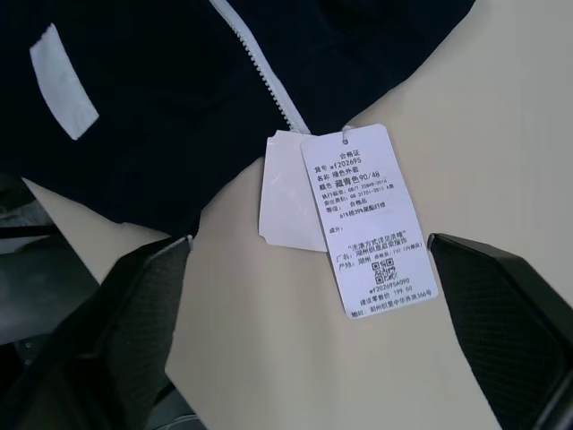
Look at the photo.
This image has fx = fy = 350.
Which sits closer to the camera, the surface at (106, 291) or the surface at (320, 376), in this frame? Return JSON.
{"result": "surface at (106, 291)"}
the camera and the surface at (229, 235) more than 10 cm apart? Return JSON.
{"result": true}
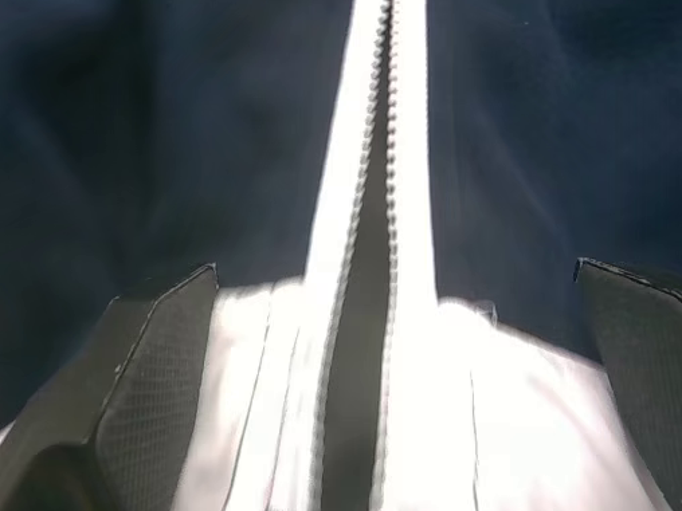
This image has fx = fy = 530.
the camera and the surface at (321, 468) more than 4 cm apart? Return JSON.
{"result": true}
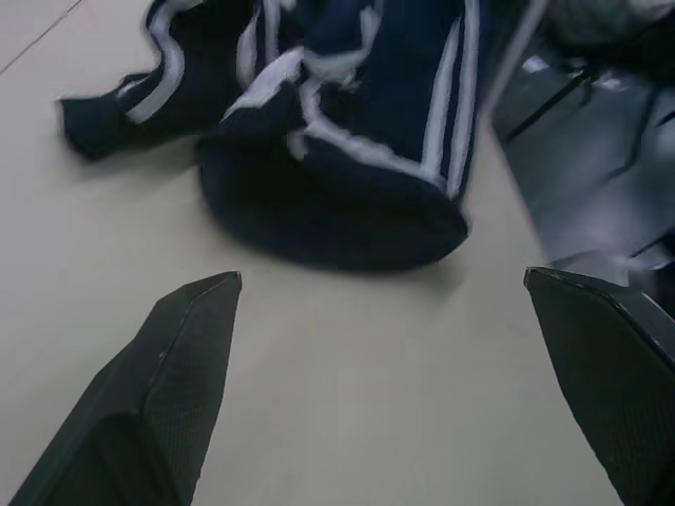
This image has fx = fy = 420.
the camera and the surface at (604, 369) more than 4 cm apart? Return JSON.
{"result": true}
